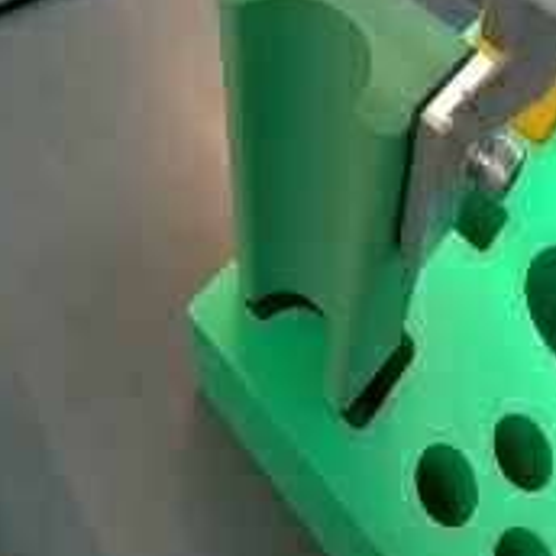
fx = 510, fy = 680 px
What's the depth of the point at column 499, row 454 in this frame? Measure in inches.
Approximately 8.1 inches
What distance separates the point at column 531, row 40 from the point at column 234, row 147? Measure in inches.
Approximately 3.7 inches
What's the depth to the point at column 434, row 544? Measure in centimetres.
Approximately 16.6 centimetres
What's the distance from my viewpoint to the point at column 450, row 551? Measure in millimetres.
Approximately 165 millimetres
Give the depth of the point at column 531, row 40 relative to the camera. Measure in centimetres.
Approximately 8.7 centimetres
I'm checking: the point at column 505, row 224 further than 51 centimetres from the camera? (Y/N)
N
